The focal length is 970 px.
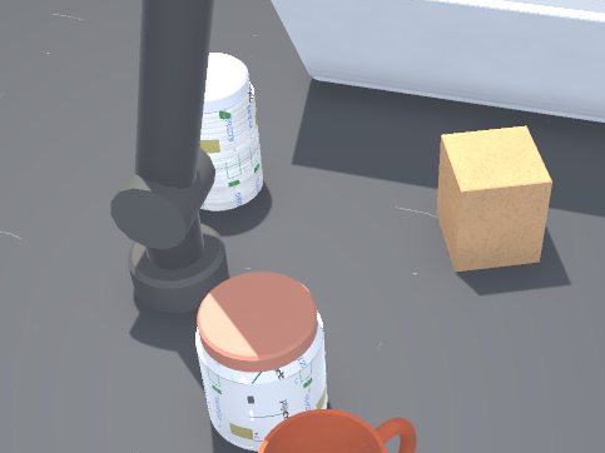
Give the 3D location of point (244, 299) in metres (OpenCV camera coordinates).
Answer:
(-0.037, 0.047, 0.627)

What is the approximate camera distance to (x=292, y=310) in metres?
0.617

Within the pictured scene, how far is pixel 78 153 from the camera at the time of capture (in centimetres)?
91.0

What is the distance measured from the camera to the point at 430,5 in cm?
76.3

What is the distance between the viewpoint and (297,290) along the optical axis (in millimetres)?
630

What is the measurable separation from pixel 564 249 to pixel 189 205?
1.009 ft

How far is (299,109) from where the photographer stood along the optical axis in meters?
0.944

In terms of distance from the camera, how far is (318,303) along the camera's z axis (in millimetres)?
755

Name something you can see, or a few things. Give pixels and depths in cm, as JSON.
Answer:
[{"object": "laptop", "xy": [471, 41], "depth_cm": 80.9}, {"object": "jar", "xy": [259, 354], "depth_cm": 59.2}]

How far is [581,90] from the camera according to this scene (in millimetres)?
850

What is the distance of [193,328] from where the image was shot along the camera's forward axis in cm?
74.3

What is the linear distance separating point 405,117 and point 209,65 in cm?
22.0

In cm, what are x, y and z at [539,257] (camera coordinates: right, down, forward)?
(18.9, 2.4, 76.9)
